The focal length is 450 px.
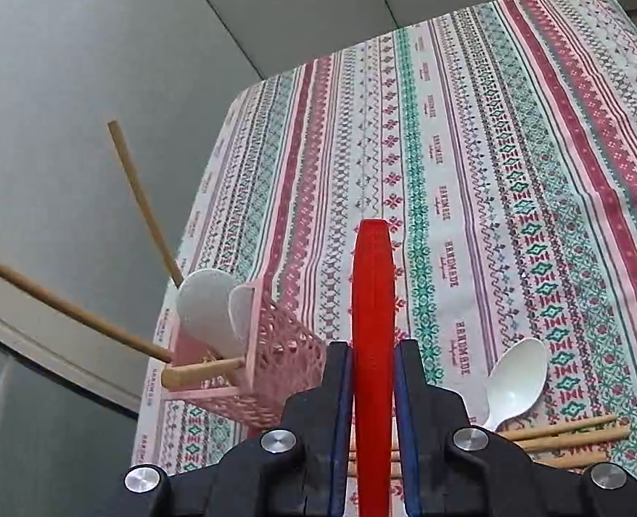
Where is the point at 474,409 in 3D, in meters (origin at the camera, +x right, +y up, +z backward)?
(0.101, -0.102, -0.273)

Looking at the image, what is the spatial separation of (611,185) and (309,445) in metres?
0.335

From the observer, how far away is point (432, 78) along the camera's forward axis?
0.486m

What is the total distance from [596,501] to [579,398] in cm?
22.3

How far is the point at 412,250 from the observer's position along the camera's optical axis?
362 millimetres

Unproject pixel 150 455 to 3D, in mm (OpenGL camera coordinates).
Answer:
(-167, -189, -384)

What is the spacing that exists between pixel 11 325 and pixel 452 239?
44.4cm

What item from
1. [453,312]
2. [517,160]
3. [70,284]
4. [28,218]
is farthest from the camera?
[70,284]

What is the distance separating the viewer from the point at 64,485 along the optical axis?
40.6 centimetres

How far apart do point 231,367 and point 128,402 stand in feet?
1.068

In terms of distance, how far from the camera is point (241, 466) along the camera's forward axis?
74 millimetres

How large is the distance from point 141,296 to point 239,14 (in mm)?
733

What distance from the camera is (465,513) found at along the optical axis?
0.064 m

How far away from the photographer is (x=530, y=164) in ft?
1.164

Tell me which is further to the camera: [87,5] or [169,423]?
[87,5]

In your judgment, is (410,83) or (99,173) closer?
(410,83)

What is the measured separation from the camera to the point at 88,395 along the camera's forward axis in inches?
18.63

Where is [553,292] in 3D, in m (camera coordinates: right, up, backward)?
(0.164, -0.025, -0.283)

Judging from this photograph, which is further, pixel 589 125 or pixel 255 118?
pixel 255 118

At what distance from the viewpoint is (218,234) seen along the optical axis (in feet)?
1.706

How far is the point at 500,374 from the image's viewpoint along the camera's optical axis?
0.866 ft

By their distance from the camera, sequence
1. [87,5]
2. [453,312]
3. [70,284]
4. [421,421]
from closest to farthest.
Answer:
[421,421]
[453,312]
[70,284]
[87,5]

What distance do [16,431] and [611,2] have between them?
2.843 feet
